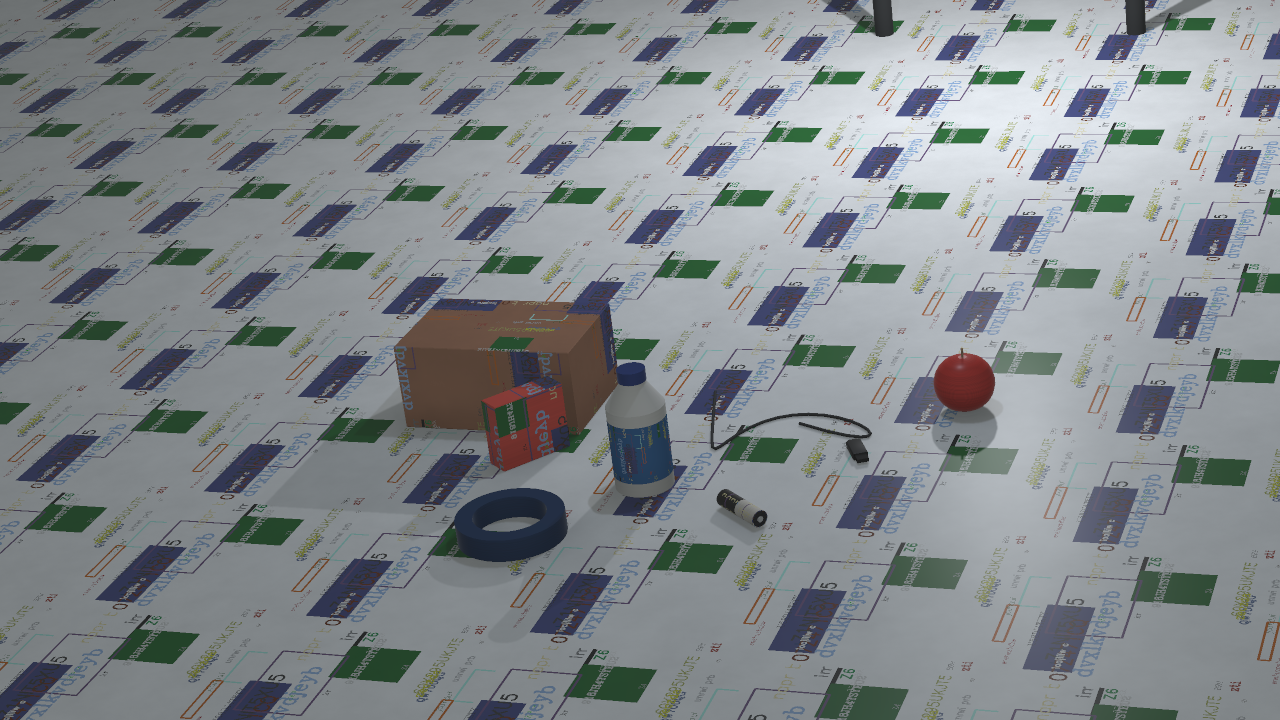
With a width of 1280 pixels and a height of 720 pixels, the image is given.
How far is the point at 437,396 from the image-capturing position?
296.7 cm

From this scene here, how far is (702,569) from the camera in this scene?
2621 millimetres

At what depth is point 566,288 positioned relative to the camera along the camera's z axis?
10.868ft

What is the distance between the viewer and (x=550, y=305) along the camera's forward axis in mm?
3013

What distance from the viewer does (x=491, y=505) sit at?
2.756m

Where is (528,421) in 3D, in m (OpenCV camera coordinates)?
(-0.118, 0.065, 2.865)

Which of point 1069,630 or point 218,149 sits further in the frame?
point 218,149

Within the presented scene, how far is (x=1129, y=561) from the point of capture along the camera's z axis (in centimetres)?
254.0

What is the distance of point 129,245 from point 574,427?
961mm

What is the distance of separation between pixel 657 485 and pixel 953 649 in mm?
452

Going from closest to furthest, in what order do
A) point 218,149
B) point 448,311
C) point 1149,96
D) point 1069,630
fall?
point 1069,630, point 448,311, point 1149,96, point 218,149

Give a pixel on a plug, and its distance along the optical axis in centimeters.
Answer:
[857, 450], 280.0 centimeters

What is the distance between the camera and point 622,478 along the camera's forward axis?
277.6cm

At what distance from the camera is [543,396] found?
2.867m

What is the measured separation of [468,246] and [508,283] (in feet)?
0.499

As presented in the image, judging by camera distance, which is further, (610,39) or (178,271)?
(610,39)

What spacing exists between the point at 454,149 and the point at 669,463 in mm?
1164

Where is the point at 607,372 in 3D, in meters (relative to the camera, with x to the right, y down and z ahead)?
(-0.036, 0.014, 3.002)
